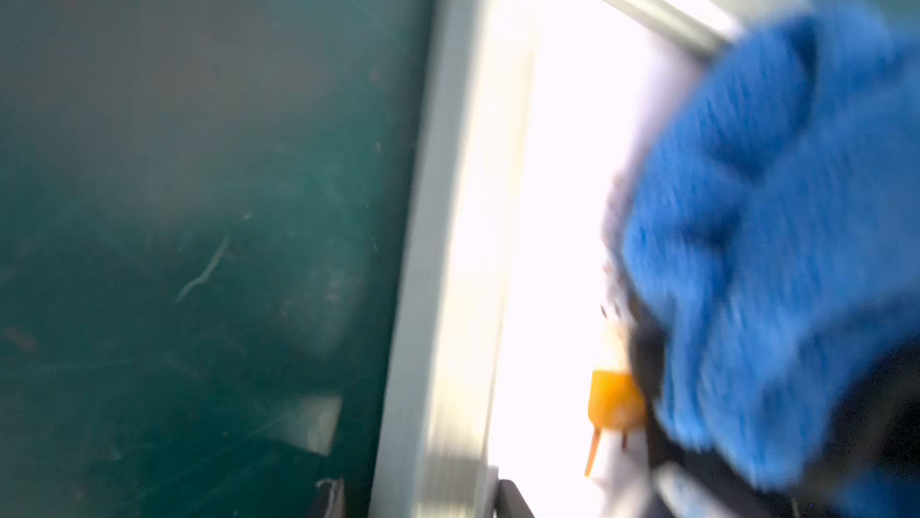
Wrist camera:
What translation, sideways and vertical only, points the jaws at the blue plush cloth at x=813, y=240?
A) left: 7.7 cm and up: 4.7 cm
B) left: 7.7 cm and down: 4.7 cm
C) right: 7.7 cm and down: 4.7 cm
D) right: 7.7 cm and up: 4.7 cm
D) right: 7.7 cm and up: 4.7 cm

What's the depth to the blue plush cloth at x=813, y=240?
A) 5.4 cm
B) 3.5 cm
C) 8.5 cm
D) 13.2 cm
C) 8.5 cm

